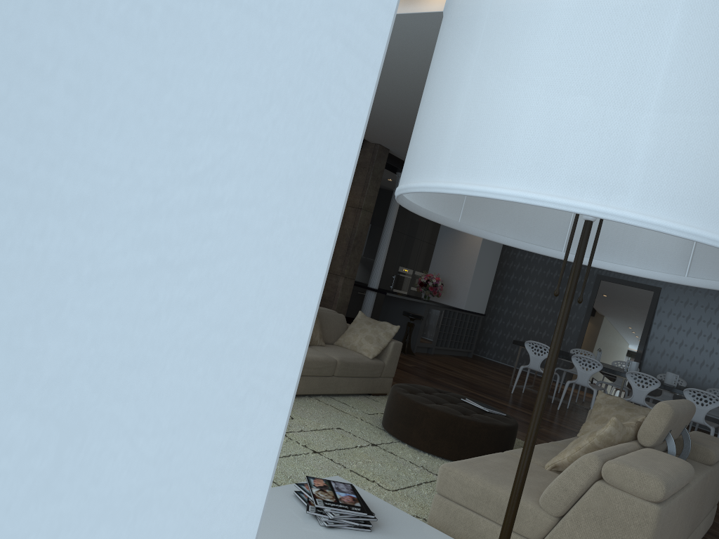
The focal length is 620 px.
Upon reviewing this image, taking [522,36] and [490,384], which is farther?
[490,384]

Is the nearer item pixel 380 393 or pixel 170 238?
pixel 170 238

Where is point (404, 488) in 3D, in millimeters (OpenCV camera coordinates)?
(264, 1297, 3681)

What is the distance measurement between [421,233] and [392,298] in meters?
3.46

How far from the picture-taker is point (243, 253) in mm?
242

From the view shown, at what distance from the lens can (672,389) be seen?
27.3 ft

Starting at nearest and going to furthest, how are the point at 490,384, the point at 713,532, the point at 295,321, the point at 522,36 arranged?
the point at 295,321
the point at 522,36
the point at 713,532
the point at 490,384

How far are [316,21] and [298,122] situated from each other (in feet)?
0.13

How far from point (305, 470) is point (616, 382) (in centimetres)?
800

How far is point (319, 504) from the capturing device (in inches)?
97.5

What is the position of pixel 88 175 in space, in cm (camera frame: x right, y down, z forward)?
(-8, -3, 19)

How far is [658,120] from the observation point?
0.78m

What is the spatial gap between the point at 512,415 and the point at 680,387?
10.0ft

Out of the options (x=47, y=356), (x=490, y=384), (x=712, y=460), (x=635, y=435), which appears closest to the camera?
(x=47, y=356)

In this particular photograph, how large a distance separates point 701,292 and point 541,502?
33.0 ft

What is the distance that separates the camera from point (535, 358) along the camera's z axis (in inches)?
353

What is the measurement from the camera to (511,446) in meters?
4.74

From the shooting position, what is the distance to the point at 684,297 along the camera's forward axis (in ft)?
37.5

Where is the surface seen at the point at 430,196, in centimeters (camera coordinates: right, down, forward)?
(15, -16, 133)

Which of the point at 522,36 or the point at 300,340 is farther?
the point at 522,36

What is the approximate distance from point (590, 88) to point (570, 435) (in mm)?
6824

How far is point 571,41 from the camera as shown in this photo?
32.3 inches

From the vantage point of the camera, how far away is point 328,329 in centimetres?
625
